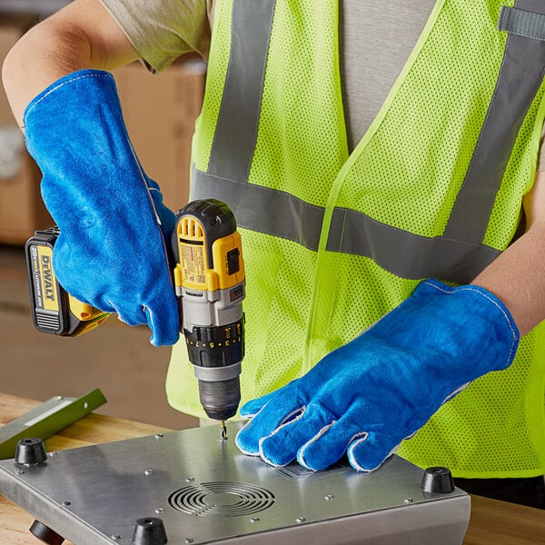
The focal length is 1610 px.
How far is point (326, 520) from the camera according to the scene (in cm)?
169

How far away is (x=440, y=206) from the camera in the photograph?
2.20 meters

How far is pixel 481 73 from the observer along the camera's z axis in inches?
83.1

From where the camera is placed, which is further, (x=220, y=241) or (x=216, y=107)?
(x=216, y=107)

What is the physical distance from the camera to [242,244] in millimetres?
2416

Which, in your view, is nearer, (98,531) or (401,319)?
(98,531)

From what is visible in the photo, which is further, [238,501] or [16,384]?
[16,384]

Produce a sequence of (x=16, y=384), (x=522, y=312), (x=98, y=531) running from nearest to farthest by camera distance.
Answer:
(x=98, y=531) → (x=522, y=312) → (x=16, y=384)

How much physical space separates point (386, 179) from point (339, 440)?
1.56ft

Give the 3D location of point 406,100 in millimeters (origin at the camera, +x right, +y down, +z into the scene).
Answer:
(178, -229, 2135)

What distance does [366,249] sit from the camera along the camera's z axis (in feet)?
7.53

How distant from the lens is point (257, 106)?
2.30 meters

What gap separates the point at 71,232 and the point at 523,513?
0.68 m

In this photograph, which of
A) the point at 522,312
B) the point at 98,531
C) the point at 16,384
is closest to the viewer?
the point at 98,531

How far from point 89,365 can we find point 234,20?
4.28 metres

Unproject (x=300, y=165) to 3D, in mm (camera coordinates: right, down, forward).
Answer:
(40, -153, 2297)

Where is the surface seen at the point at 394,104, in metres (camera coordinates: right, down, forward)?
(0.16, -0.22, 2.14)

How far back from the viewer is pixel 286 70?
2.22m

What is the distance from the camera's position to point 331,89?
7.14ft

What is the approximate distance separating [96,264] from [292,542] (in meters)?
0.49

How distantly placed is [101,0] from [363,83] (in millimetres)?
418

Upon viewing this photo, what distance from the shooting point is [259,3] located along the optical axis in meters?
2.21

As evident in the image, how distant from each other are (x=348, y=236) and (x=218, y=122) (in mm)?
260
